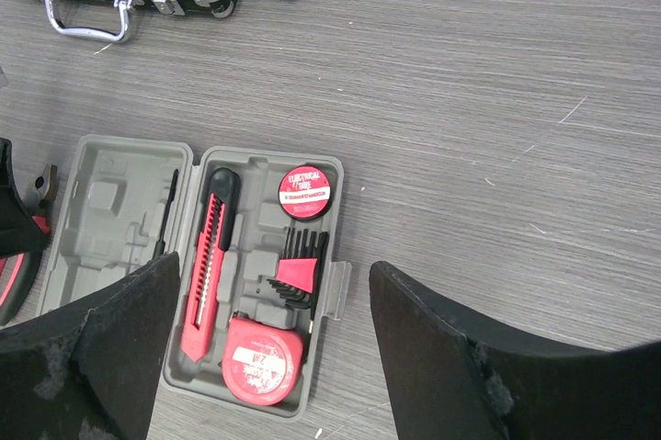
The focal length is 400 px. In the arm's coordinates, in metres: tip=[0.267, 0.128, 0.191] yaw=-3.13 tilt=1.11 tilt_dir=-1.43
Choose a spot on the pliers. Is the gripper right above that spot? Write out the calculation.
Pliers: pixel (41, 190)
Going straight down, the gripper lands at: (329, 287)
Error right in the image ≈ -0.292 m
Error up in the image ≈ 0.100 m
Image right, in the arm's axes = (cos(yaw), sin(yaw)) = (cos(-3.13), sin(-3.13)) = (-1.000, -0.012)
Image up, in the arm's axes = (-sin(yaw), cos(yaw)) = (0.012, -1.000)
Move = error right × image right + error up × image up = -0.292 × (-1.000, -0.012) + 0.100 × (0.012, -1.000) = (0.293, -0.096) m
Target = tip + move = (0.267, 0.128) + (0.293, -0.096) = (0.560, 0.032) m
Distance to move = √(0.293² + (-0.096)²) = 0.308 m
Lined up (within 0.02 m)? 0.308 ≥ 0.02, so no
